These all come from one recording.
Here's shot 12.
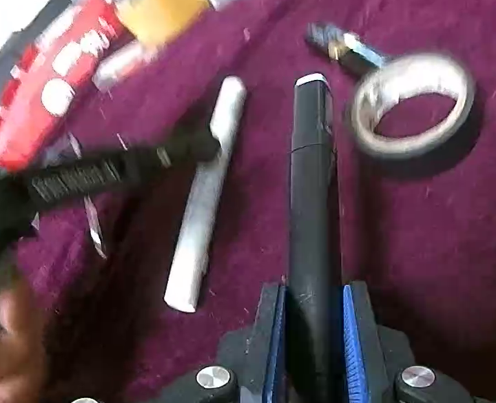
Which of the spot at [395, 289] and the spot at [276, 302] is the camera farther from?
spot at [395, 289]
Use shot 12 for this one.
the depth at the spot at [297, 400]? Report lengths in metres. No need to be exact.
0.10
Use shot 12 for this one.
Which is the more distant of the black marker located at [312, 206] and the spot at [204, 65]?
spot at [204, 65]
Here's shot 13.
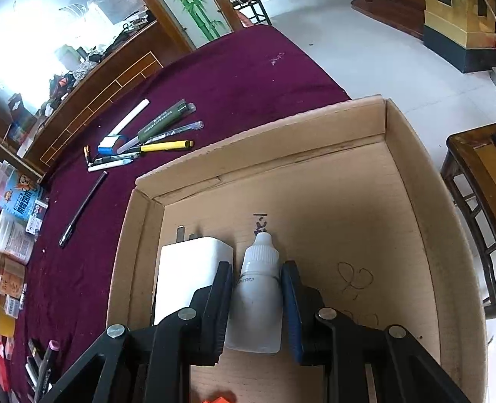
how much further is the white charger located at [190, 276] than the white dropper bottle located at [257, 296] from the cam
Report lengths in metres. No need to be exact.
0.03
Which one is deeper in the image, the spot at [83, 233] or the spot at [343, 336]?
spot at [83, 233]
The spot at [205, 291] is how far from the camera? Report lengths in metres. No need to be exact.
0.09
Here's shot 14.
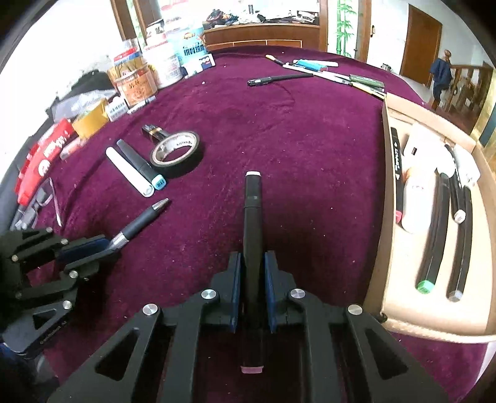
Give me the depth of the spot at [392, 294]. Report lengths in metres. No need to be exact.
0.10
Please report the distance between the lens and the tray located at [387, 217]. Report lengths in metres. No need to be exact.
0.11
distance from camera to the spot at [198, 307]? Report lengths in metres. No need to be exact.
0.07
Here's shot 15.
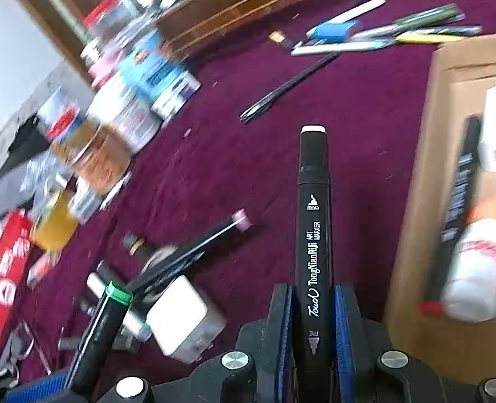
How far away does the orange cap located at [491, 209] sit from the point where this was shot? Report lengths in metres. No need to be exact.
0.14
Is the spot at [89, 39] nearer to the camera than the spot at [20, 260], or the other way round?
spot at [20, 260]
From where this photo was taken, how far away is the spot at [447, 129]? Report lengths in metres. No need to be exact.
0.21
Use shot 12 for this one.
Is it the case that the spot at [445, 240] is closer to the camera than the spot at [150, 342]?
yes
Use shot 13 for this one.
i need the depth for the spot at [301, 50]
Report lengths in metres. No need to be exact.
0.27
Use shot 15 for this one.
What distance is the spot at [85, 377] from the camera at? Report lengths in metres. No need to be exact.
0.13
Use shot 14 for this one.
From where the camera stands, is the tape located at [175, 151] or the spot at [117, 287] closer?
spot at [117, 287]
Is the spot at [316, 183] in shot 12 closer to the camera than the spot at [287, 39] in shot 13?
yes
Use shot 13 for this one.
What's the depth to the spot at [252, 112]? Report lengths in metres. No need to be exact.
0.23
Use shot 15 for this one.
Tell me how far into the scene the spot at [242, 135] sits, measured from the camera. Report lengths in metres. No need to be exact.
0.38
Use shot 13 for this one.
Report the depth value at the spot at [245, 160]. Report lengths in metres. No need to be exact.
0.16
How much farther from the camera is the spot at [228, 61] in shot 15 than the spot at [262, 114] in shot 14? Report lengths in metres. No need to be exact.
0.34
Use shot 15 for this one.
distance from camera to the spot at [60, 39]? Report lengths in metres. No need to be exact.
1.44
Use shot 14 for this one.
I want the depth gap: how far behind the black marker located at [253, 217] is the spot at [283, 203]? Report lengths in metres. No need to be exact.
0.02
